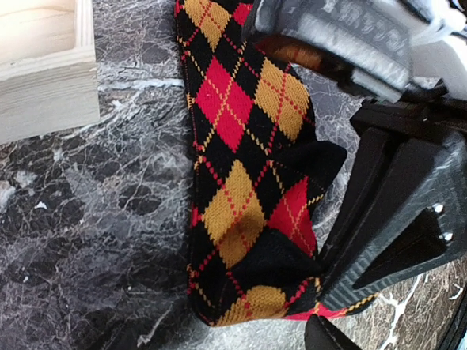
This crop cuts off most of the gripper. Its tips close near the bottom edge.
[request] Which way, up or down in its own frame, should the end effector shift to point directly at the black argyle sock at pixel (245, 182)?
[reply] Up
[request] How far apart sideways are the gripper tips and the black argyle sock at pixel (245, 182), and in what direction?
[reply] 1.3 cm to the right
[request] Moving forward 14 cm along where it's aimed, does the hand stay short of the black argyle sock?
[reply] No
